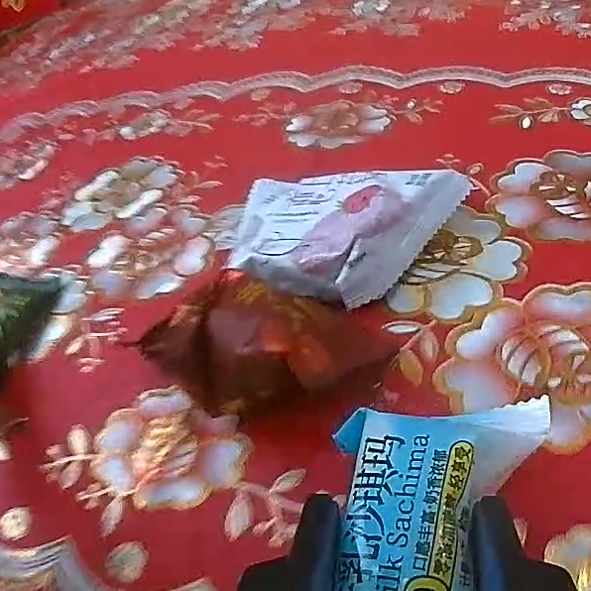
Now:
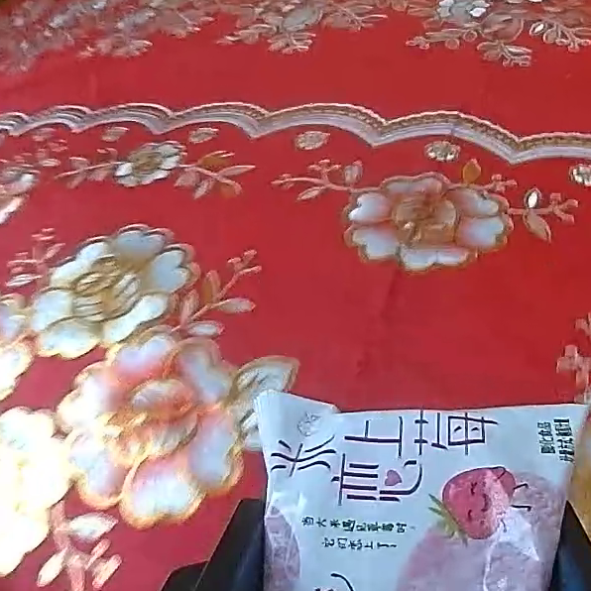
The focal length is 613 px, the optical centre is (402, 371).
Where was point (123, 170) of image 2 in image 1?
[125, 131]
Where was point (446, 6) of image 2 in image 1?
[359, 7]
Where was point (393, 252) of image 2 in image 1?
[314, 142]
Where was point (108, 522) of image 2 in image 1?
[119, 309]
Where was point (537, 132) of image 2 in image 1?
[418, 70]
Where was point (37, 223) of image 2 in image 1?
[60, 170]
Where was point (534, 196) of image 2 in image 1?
[412, 103]
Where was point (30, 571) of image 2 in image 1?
[59, 349]
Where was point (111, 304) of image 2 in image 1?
[122, 200]
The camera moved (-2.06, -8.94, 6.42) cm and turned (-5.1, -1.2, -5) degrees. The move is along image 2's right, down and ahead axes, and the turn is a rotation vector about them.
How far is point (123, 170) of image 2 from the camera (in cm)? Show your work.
Same point in image 1: (125, 131)
Lens distortion: too large to triangulate
Depth by eye ≈ 22.0 cm
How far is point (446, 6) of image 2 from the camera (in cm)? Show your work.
Same point in image 1: (359, 7)
Lens distortion: too large to triangulate
Depth by eye ≈ 26.4 cm
